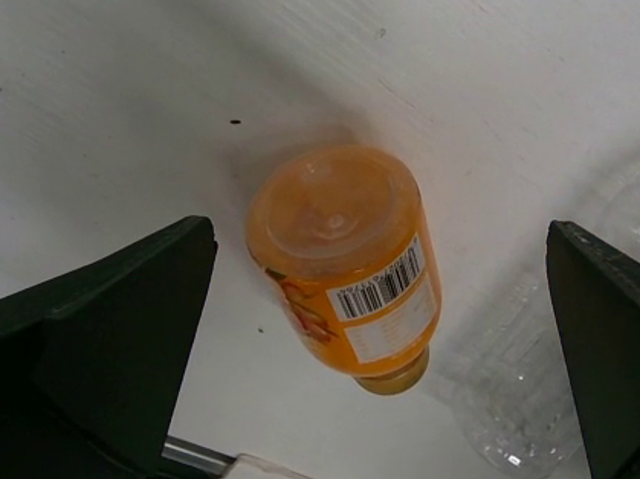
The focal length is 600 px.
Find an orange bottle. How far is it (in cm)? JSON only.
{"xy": [336, 221], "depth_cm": 20.5}
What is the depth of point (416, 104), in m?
0.25
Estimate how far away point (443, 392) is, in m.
0.34
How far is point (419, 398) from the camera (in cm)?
33.5
